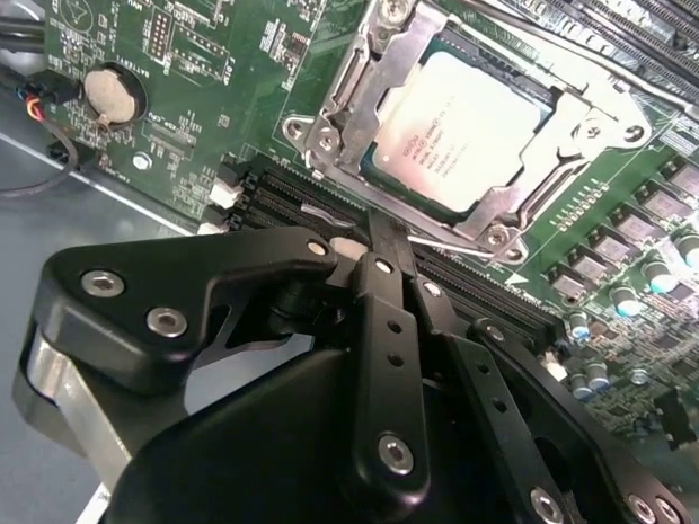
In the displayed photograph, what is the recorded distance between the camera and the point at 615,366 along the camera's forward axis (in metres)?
0.20

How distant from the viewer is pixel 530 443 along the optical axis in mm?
78

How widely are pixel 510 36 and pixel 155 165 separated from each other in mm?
142

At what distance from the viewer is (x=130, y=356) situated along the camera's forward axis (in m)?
0.07

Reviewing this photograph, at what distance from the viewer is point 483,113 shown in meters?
0.14

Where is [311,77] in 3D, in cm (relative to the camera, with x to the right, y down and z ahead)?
(-1.3, -6.2, 14.9)

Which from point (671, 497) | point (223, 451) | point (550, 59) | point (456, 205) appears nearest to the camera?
point (223, 451)

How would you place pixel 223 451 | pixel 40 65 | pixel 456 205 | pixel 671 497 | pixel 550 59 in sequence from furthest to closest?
pixel 40 65
pixel 456 205
pixel 550 59
pixel 671 497
pixel 223 451

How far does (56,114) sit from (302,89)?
0.355 ft

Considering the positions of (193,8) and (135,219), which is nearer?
(193,8)

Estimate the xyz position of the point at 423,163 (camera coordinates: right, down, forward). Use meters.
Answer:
(0.025, -0.033, 0.151)

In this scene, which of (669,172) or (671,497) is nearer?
(671,497)

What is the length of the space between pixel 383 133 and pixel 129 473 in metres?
0.12

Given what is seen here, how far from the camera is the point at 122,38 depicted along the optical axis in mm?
155

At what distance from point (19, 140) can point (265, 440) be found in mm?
191

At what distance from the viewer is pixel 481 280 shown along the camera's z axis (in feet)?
0.59

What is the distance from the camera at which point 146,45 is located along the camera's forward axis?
0.15 meters

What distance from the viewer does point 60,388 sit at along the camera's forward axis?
0.233ft

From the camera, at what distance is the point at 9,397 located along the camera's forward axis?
0.12m

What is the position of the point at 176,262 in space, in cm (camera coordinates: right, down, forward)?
(-3.2, 0.0, 8.3)

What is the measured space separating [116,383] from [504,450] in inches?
2.46

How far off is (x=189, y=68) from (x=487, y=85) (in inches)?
4.01

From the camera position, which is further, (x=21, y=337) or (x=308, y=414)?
(x=21, y=337)
